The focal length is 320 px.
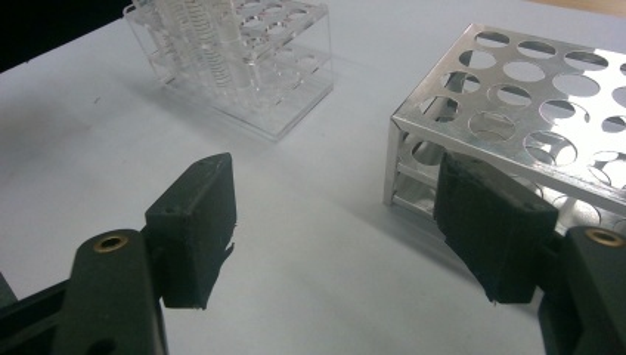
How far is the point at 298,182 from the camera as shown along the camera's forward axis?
22.7 centimetres

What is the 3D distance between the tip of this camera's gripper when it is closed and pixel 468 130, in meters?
0.072

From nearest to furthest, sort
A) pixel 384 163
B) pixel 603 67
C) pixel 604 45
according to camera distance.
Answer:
1. pixel 603 67
2. pixel 384 163
3. pixel 604 45

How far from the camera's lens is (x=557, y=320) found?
0.065 metres

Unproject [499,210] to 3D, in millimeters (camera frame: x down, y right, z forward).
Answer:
(8, 44, 76)

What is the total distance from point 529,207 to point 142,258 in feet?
0.271

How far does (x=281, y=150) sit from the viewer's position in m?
0.248

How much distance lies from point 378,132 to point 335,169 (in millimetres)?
49

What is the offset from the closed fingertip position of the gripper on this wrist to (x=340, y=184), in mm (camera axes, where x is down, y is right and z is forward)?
(-2, 10, 110)

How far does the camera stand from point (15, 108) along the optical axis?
0.321 metres

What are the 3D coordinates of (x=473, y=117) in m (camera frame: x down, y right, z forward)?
(-0.027, 0.074, 0.147)

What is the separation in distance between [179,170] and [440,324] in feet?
0.666

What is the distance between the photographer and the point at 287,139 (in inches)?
10.04

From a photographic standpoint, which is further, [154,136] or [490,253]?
[154,136]

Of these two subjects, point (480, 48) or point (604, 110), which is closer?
point (604, 110)

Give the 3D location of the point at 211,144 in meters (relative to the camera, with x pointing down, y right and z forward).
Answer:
(-0.027, -0.082, 0.261)

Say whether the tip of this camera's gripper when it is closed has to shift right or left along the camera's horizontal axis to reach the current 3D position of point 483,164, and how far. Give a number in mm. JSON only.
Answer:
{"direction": "right", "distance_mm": 40}

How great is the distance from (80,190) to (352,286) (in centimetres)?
21.6

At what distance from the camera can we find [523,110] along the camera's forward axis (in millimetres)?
144

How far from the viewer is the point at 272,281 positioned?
0.184m

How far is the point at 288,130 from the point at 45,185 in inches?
7.74

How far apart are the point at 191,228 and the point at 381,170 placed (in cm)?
17.4

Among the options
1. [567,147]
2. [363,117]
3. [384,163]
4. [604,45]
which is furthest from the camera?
[604,45]

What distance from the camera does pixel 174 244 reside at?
2.77 inches

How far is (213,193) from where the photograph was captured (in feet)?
0.275

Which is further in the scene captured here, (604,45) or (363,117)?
(604,45)

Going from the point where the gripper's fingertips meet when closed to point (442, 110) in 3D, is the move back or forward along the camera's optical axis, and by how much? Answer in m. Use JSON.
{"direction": "forward", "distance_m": 0.041}
